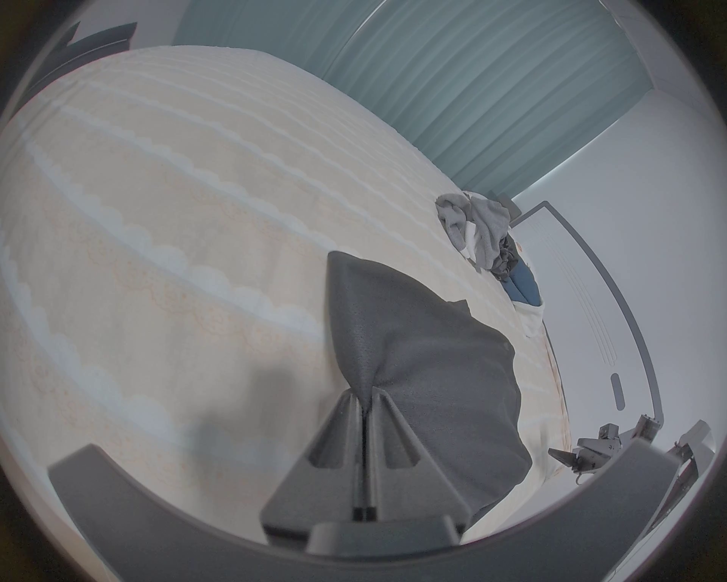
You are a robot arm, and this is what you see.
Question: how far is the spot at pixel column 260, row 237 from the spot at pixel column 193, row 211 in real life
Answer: 2.1 in

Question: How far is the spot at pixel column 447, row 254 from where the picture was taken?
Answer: 12.8 in

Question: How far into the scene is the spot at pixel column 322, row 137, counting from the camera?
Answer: 10.5 in

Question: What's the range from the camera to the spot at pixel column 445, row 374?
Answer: 6.1 in

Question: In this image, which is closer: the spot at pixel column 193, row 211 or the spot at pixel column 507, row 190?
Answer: the spot at pixel column 193, row 211

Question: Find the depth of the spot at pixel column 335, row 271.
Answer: 5.7 in

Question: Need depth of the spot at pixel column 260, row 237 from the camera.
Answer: 5.0 in

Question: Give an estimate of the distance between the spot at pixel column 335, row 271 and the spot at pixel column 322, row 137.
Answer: 10.6 in

